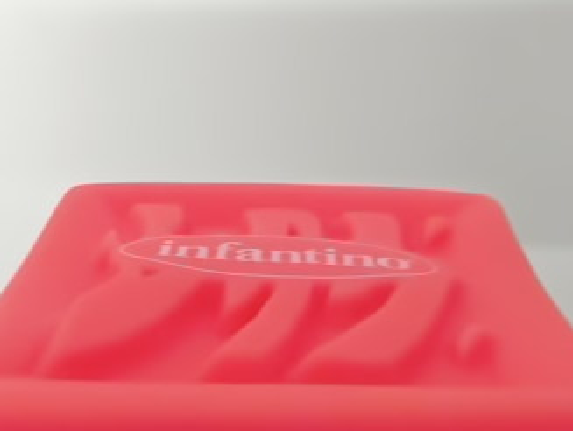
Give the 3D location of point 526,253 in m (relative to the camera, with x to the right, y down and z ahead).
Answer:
(0.060, 0.009, 0.223)

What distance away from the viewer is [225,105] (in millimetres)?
212

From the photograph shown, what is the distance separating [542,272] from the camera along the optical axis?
225 millimetres

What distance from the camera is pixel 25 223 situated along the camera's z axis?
222 mm

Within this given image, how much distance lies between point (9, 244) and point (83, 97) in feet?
0.140

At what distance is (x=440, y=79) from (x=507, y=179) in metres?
0.030

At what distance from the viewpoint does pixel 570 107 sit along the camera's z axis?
212 mm

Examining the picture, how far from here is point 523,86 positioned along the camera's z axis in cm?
21.0

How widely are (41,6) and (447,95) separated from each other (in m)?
0.097

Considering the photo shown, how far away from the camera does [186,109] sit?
8.37 inches

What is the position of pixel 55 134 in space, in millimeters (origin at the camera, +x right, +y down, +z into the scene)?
(-56, -20, 215)

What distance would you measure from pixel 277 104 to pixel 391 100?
27mm

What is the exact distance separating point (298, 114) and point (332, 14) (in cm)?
2.5

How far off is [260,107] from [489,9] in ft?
0.191

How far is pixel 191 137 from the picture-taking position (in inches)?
8.45

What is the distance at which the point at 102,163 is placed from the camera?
0.217m

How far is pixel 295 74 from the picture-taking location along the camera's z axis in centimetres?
21.0

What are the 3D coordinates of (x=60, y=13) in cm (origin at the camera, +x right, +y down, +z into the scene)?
(-5.2, -4.7, 20.6)
